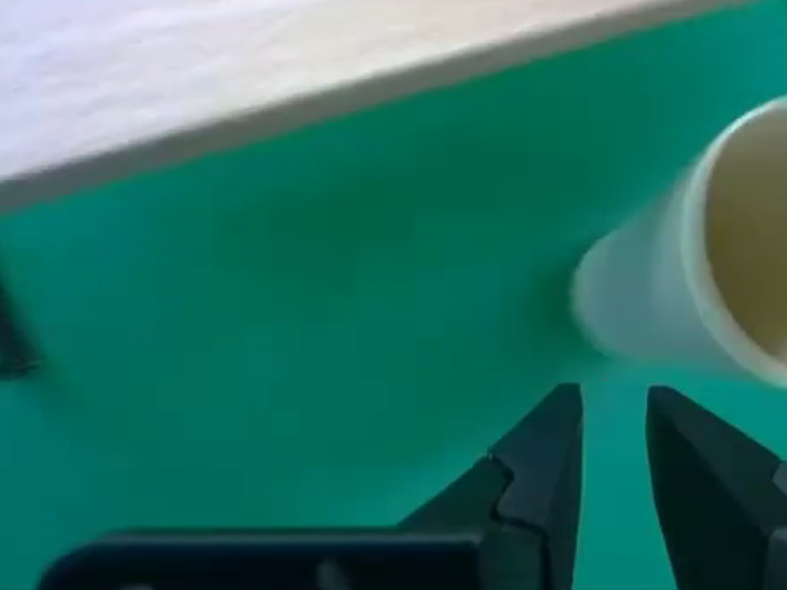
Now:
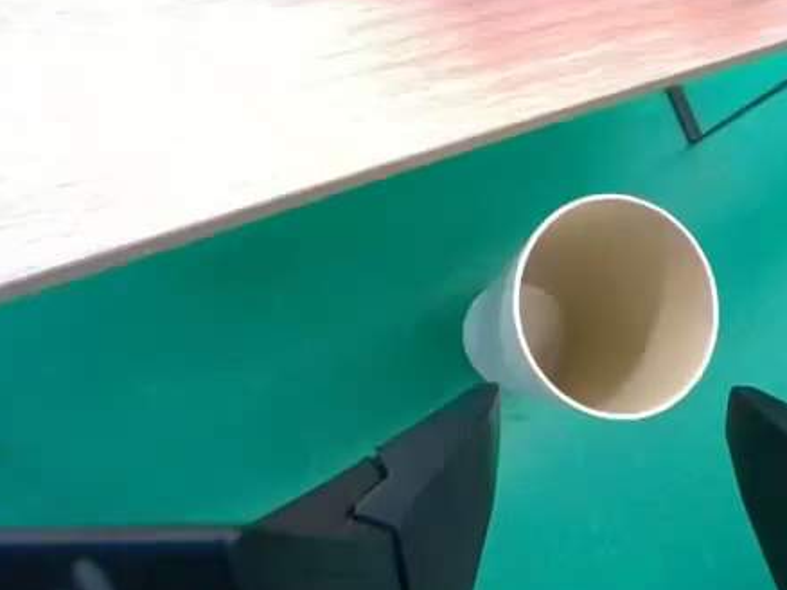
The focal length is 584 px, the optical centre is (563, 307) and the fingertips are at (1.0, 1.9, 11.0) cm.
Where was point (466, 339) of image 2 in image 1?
[582, 301]
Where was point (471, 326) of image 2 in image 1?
[591, 283]
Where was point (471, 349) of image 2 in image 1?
[592, 314]
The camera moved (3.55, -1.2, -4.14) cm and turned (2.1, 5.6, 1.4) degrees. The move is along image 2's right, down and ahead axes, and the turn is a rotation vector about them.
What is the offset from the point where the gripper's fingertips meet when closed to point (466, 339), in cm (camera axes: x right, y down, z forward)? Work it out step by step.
Match in image 1: (582, 301)
Lens distortion: small
Without the rotation = (582, 301) rotated by (-2.1, -5.6, -1.4) degrees = (525, 323)
Parallax in x = 525 − 466 = 59 px
Pixels from centre = 525 − 563 = -38 px
Depth = (focal length × move right − pixels from centre × move ahead) ÷ parallax = (584 × 3.55 − (-38) × (-4.14)) ÷ 59 = (2073.2 − 157.32) ÷ 59 = 1915.88 ÷ 59 = 32.5 cm
Right of the camera = (x − centre x) × depth ÷ focal length = (466 − 563) × 32.5 ÷ 584 = -5.4 cm
Down from the camera = (y − centre y) × depth ÷ focal length = (339 − 307) × 32.5 ÷ 584 = 1.8 cm
Offset = (right, down, depth) − fingertips = (-5.4, 1.8, 32.5) − (1.0, 1.9, 11.0) = (-6.4, -0.1, 21.5) cm
Between the fingers? no
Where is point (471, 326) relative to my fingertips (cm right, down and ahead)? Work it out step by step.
Match in image 1: (591, 283)
Lens distortion: small
Without the rotation = (591, 283) rotated by (-2.1, -5.6, -1.4) degrees = (534, 304)
Parallax in x = 534 − 471 = 63 px
Pixels from centre = 534 − 563 = -29 px
Depth = (focal length × move right − pixels from centre × move ahead) ÷ parallax = (584 × 3.55 − (-29) × (-4.14)) ÷ 63 = (2073.2 − 120.06) ÷ 63 = 1953.14 ÷ 63 = 31.0 cm
Right of the camera = (x − centre x) × depth ÷ focal length = (471 − 563) × 31.0 ÷ 584 = -4.9 cm
Down from the camera = (y − centre y) × depth ÷ focal length = (326 − 307) × 31.0 ÷ 584 = 1.0 cm
Offset = (right, down, depth) − fingertips = (-4.9, 1.0, 31.0) − (1.0, 1.9, 11.0) = (-5.9, -0.9, 20.0) cm
Between the fingers? no
